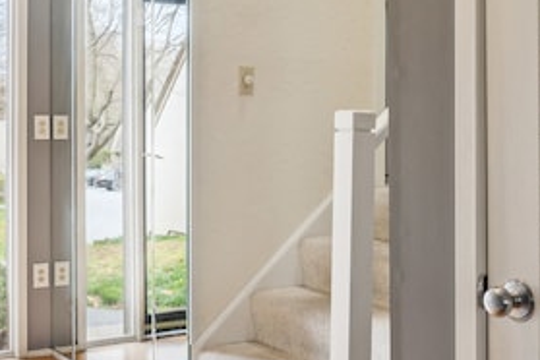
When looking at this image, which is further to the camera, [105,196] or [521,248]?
[105,196]

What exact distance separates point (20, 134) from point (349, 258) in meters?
2.41

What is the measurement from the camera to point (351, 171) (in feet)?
7.53

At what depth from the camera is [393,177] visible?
1.81 m

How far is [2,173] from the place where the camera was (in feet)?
13.6

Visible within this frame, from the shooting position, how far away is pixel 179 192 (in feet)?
10.6

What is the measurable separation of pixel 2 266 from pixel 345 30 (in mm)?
2138

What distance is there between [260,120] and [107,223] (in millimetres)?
944

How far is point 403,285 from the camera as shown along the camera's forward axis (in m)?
1.79

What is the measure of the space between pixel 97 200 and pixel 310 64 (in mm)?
1196

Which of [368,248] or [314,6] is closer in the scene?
[368,248]

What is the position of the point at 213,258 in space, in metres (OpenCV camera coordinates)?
(-0.22, 0.30, 3.19)

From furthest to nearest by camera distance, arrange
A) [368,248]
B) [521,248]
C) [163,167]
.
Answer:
[163,167] → [368,248] → [521,248]

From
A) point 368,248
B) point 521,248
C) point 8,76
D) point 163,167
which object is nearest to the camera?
point 521,248

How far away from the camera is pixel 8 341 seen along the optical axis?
13.8 feet

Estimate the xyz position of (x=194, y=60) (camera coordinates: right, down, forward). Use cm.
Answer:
(-29, -45, 307)

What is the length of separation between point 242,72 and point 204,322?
38.5 inches

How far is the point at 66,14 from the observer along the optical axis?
4.05 metres

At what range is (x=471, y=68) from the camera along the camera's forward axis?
1572 mm

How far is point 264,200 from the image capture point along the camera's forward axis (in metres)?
3.33

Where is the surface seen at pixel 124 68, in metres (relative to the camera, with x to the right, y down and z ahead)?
(-0.64, -0.49, 3.55)

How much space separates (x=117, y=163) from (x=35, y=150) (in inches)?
30.5

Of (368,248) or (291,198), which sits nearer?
(368,248)
